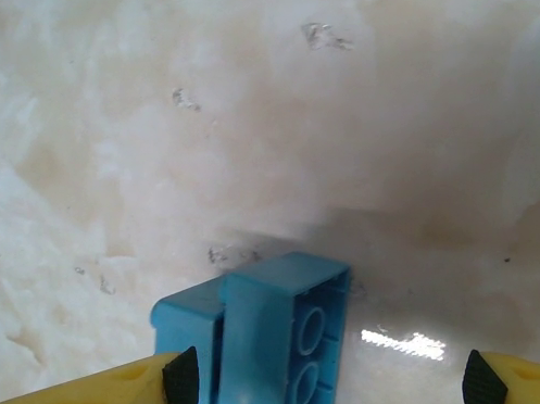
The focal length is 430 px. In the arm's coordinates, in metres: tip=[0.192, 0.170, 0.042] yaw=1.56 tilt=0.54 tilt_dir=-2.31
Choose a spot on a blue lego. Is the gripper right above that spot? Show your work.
Blue lego: at (285, 302)
Where the gripper would land: (377, 321)
Gap right in the image ≈ -0.013 m
Gap up in the image ≈ 0.014 m
Image right, in the arm's axes = (cos(yaw), sin(yaw)) = (cos(1.56), sin(1.56)) = (0.011, 1.000)
Image up, in the arm's axes = (-sin(yaw), cos(yaw)) = (-1.000, 0.011)
Move = gap right × image right + gap up × image up = -0.013 × (0.011, 1.000) + 0.014 × (-1.000, 0.011) = (-0.014, -0.013) m
Target = tip + move = (0.192, 0.170) + (-0.014, -0.013) = (0.178, 0.157) m
Length of the move = √((-0.014)² + (-0.013)²) = 0.019 m
Lined up (within 0.02 m)? 0.019 < 0.02, so yes
